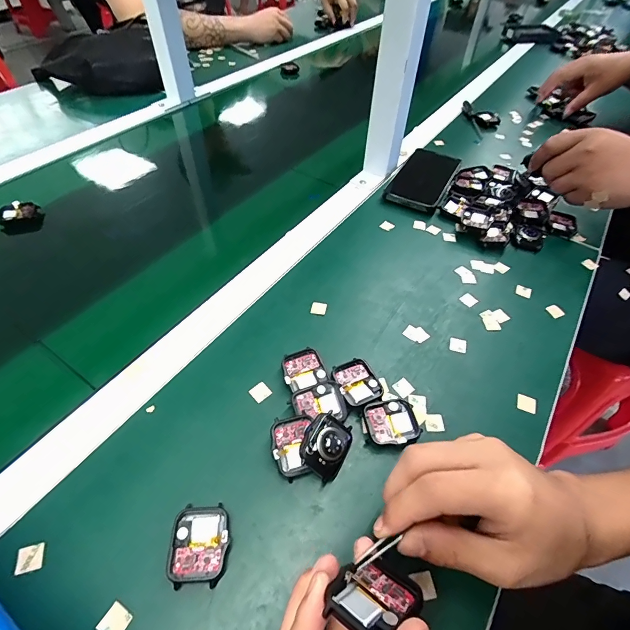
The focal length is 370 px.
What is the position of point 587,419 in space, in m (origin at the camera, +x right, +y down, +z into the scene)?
(0.646, 0.249, 0.875)

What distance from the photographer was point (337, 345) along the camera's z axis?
0.376 m

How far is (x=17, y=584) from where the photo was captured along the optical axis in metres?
0.240

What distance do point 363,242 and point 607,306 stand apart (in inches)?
18.55

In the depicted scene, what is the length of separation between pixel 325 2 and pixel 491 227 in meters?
1.002

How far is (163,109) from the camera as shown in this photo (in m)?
0.699

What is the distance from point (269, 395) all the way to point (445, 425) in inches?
6.14

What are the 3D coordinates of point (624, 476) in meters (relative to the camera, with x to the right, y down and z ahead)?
(0.242, 0.126, 0.288)

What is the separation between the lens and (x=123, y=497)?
0.912 feet

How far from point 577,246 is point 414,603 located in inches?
19.01

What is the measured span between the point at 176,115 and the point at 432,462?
79.7 cm

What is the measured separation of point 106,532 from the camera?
0.263 m

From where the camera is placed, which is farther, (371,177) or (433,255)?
(371,177)

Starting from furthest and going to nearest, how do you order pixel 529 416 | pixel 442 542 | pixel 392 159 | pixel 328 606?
pixel 392 159
pixel 529 416
pixel 442 542
pixel 328 606

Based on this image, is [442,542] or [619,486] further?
[619,486]

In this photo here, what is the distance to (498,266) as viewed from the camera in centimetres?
45.1

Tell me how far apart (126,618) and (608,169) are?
62.2cm

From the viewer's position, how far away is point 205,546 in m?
0.252

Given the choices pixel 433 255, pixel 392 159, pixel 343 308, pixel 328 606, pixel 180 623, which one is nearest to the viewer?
pixel 328 606

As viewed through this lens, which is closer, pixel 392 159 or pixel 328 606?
pixel 328 606

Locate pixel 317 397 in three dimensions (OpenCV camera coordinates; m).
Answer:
(0.002, 0.071, 0.319)

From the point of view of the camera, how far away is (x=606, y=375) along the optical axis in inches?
31.30

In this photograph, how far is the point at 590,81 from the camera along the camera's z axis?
71.6 cm
